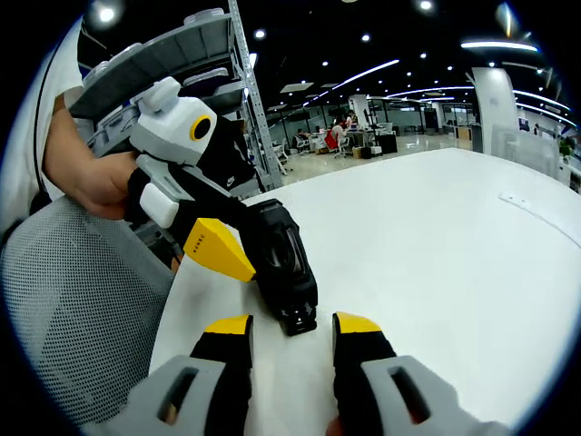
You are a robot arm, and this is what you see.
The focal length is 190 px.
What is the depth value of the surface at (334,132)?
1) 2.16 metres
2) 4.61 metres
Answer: 2) 4.61 metres
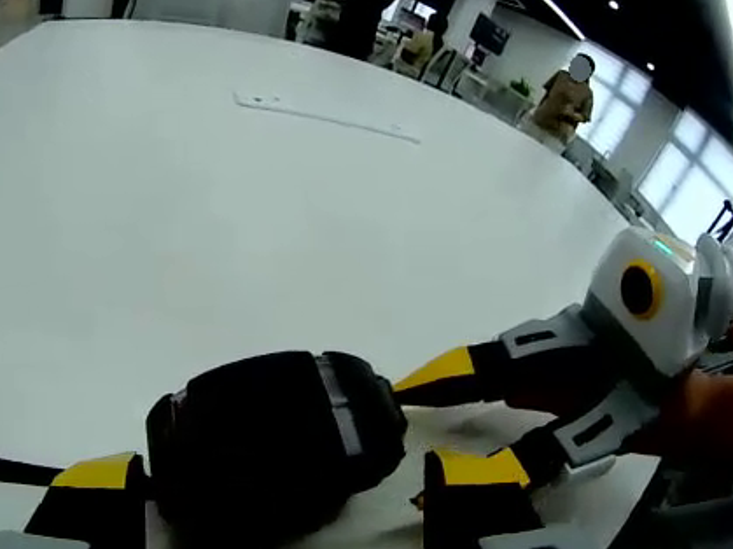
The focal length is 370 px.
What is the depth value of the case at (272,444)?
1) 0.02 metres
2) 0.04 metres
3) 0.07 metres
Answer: 3) 0.07 metres
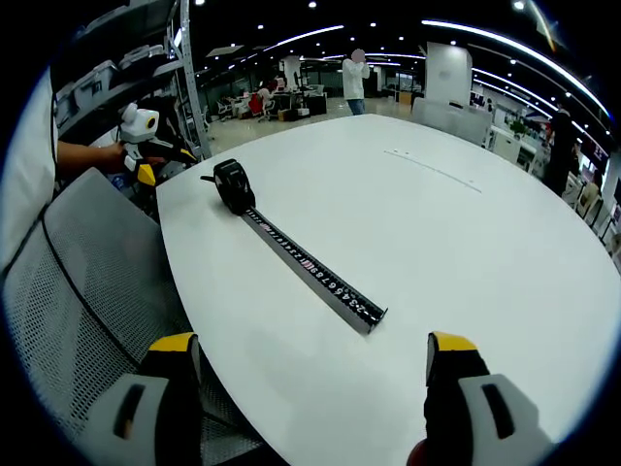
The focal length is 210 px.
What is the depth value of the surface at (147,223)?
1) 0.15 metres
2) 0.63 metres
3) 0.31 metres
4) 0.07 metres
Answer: 3) 0.31 metres
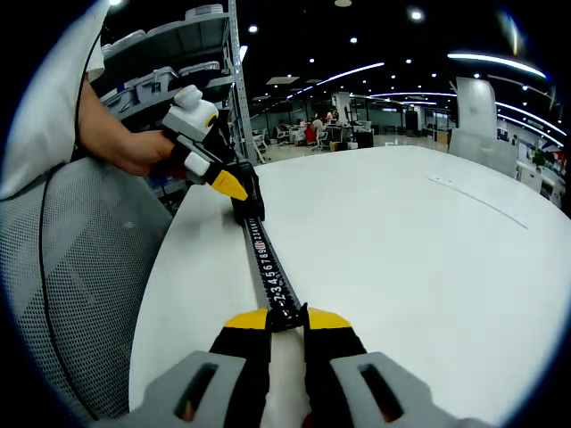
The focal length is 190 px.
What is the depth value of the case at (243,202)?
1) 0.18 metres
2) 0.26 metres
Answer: 2) 0.26 metres
